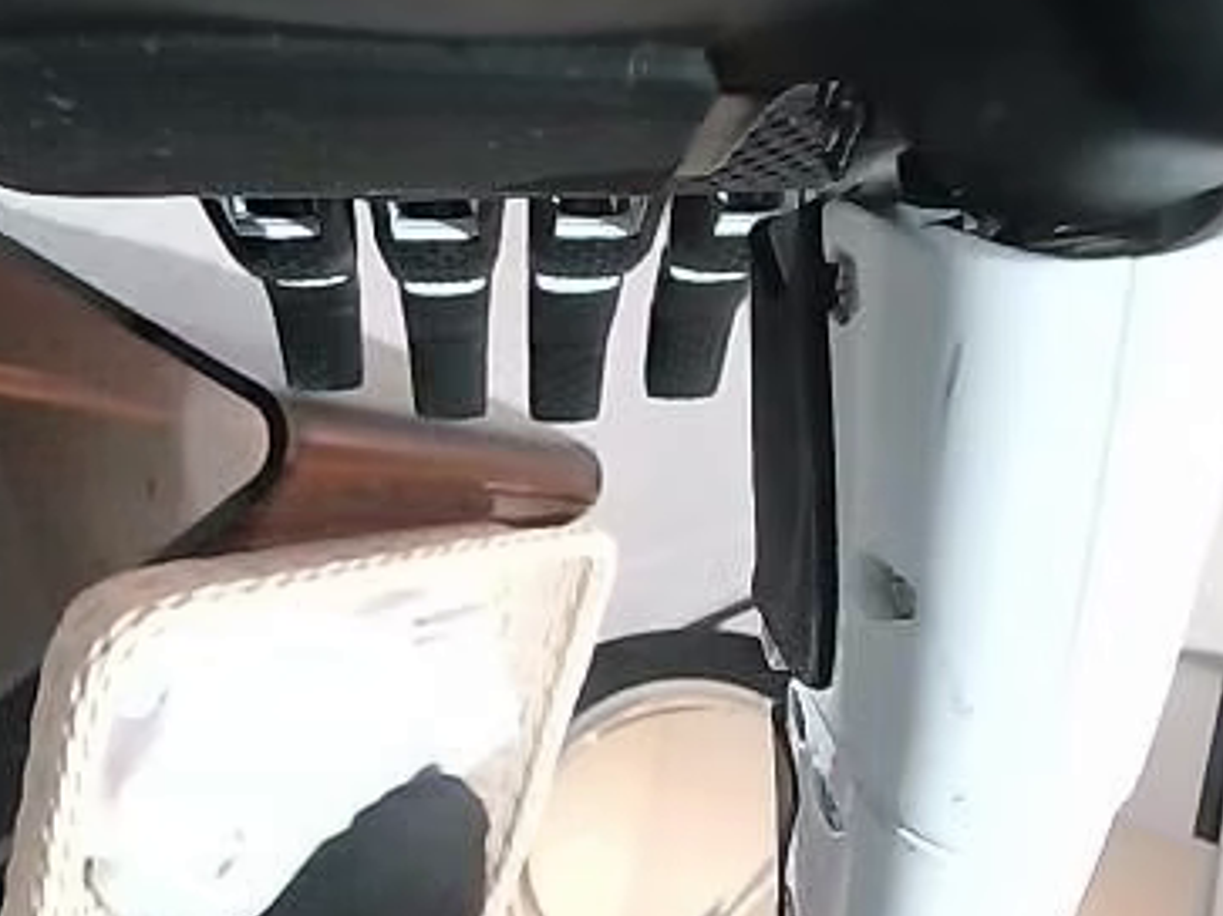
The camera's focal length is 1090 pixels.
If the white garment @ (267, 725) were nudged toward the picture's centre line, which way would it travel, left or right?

right

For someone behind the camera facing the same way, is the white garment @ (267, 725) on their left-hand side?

yes

